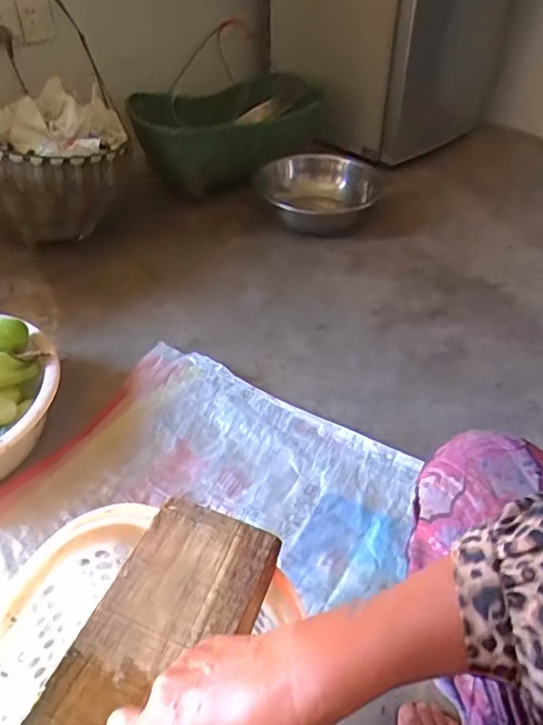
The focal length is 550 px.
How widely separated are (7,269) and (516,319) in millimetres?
1229

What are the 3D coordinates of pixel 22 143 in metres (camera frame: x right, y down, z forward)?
(-0.554, -0.486, 1.231)

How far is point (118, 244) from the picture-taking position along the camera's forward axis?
134.4 centimetres

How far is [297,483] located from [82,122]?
95.3 centimetres

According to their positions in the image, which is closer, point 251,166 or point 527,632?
point 527,632

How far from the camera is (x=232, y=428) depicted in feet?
3.147

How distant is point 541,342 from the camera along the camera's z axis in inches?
46.27

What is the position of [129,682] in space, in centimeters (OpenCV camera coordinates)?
(-11.5, 25.9, 44.9)

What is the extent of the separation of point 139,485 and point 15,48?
119.2 centimetres

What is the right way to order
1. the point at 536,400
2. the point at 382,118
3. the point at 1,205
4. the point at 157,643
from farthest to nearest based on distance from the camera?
the point at 382,118, the point at 1,205, the point at 536,400, the point at 157,643

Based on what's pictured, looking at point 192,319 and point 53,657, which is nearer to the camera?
point 53,657

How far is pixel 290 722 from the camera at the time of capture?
27.9 centimetres

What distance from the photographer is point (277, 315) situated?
4.141 ft

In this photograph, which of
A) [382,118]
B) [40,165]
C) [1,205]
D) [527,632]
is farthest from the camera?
[382,118]

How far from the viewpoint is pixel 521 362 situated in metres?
1.122

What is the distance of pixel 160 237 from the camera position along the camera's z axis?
54.63 inches

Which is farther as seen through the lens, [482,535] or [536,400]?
[536,400]

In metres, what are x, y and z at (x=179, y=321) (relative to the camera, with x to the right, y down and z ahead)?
(-0.196, -0.087, 1.179)

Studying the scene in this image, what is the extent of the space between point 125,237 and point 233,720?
1.218 metres

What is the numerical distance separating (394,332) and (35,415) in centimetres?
71.1

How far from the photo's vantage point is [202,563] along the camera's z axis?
0.522 meters

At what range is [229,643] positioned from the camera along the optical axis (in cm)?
33.0

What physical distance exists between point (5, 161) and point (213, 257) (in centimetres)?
51.1
